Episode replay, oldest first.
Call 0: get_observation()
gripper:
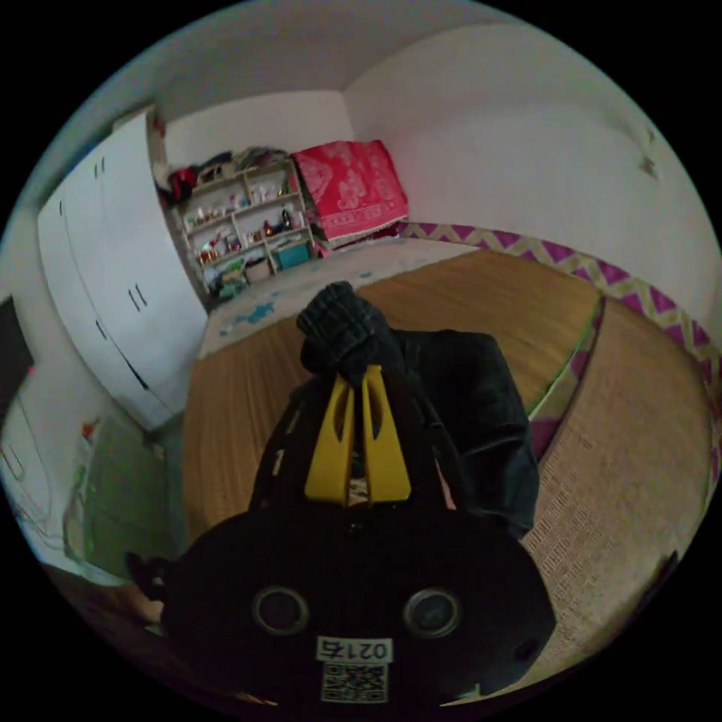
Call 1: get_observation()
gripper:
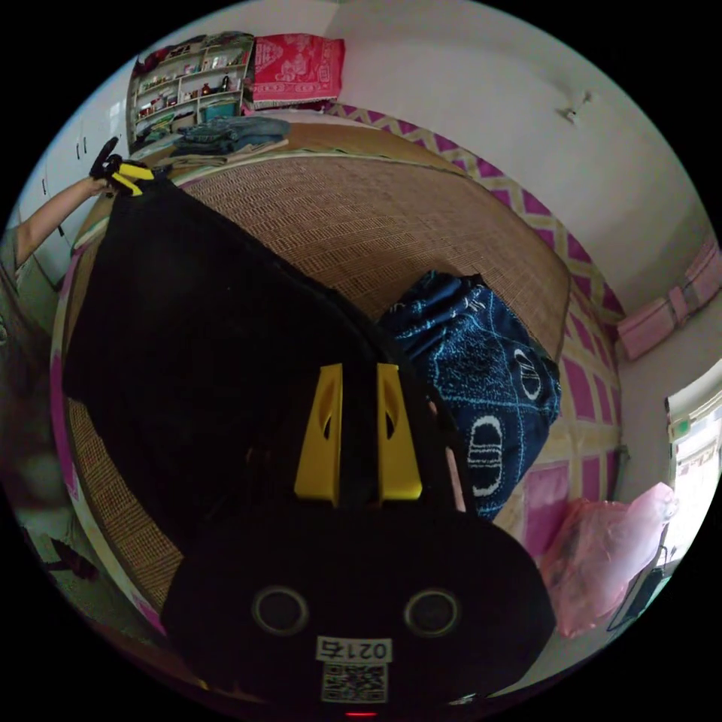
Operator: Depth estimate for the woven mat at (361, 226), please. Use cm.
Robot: 36.4 centimetres
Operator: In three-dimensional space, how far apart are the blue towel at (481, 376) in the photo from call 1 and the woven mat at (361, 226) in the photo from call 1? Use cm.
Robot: 34.8 centimetres
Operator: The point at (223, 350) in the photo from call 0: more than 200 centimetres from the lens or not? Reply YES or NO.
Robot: NO
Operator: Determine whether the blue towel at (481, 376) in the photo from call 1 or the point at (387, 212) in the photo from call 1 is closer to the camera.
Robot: the blue towel at (481, 376) in the photo from call 1
